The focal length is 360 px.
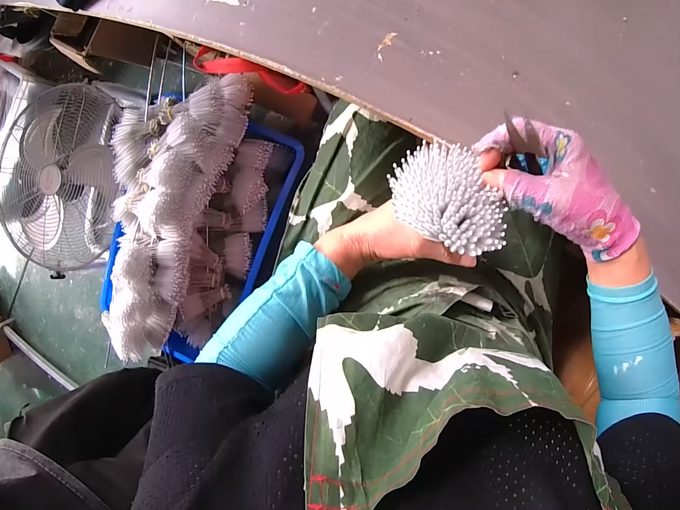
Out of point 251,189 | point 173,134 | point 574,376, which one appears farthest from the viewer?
point 251,189

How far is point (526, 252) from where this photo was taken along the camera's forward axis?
38.6 centimetres

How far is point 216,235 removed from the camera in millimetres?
792

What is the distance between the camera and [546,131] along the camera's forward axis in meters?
0.213

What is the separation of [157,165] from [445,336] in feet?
1.867

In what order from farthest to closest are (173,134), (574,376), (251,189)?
(251,189), (173,134), (574,376)

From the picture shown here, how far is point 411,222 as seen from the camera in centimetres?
25.9

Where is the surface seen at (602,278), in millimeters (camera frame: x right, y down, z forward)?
(210, 17, 235)

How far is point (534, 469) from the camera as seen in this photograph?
16.5 centimetres

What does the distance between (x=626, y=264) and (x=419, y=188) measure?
17.3cm

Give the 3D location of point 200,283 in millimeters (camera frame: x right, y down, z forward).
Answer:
(-319, 61, 776)

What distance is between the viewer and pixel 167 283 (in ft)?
2.191

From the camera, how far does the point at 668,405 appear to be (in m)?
0.197

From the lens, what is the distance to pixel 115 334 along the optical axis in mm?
632

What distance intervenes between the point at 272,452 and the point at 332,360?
69 mm

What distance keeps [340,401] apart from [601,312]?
0.231 metres

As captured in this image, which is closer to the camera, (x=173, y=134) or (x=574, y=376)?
(x=574, y=376)

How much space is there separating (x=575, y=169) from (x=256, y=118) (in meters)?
0.871

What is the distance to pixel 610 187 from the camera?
20.4 centimetres

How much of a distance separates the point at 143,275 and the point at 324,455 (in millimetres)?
604

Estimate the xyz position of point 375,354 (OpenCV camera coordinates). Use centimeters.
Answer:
(2.1, 6.1, 21.3)
